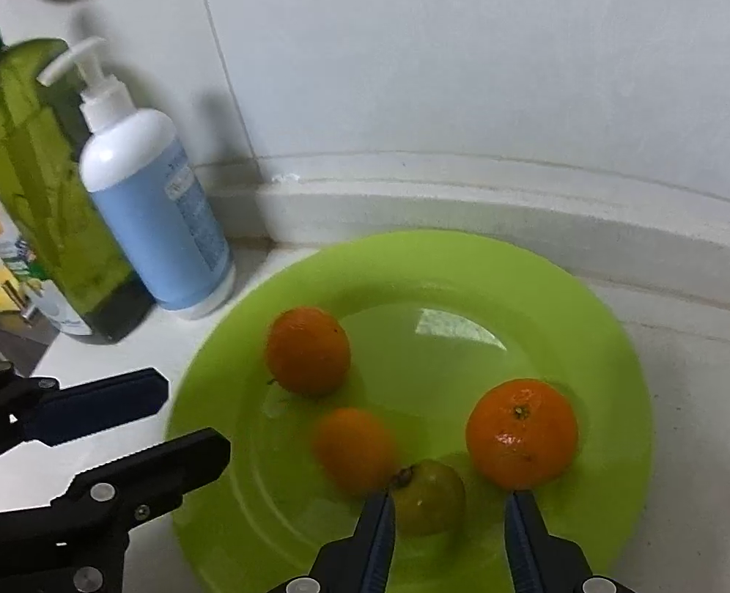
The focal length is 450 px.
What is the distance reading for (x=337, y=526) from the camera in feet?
0.545

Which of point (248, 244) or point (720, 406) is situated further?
point (248, 244)

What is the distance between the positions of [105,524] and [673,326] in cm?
26.1

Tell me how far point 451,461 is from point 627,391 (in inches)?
3.18

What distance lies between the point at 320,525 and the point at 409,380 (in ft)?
0.258

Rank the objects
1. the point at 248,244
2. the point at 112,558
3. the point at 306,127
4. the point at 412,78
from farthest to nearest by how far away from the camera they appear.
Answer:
1. the point at 248,244
2. the point at 306,127
3. the point at 412,78
4. the point at 112,558

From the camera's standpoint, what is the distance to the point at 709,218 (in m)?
0.188

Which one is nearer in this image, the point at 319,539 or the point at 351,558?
the point at 351,558

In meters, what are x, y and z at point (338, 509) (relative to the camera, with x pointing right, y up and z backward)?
(-0.013, -0.087, -0.172)

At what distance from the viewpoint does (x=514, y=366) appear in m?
0.201

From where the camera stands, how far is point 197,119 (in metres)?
0.283

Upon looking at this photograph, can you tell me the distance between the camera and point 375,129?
248mm

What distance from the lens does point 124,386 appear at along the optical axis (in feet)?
0.473

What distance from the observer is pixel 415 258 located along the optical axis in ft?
0.825

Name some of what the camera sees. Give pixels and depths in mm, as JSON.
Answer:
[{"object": "lime-green plate", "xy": [618, 391], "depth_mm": 164}, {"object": "small green fruit", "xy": [429, 495], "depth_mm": 141}]

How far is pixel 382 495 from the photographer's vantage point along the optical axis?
4.31 inches

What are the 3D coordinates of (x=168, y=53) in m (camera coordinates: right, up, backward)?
(-0.135, 0.164, -0.248)

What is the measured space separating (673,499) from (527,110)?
7.70 inches
